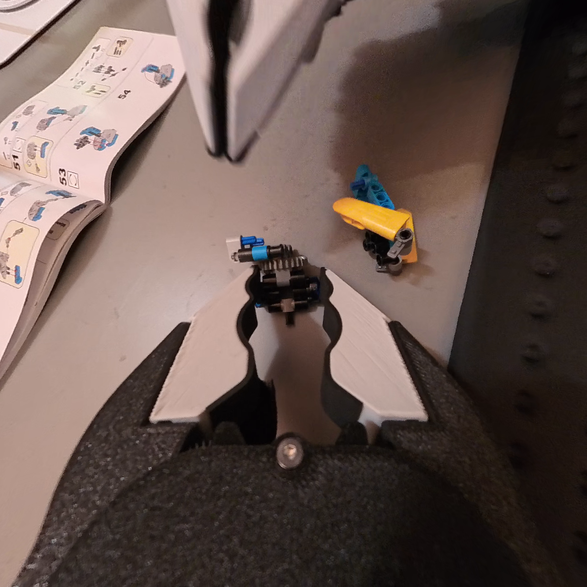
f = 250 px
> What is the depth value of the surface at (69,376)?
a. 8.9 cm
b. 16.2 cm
b.
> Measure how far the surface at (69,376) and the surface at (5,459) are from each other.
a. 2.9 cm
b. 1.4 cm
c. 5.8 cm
c.
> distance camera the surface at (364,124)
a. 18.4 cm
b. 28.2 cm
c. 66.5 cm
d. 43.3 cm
a.
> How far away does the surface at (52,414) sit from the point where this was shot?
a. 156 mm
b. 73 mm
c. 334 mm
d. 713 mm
a.
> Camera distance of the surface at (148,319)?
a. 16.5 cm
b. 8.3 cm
a.
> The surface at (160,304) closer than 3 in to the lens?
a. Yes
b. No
b.
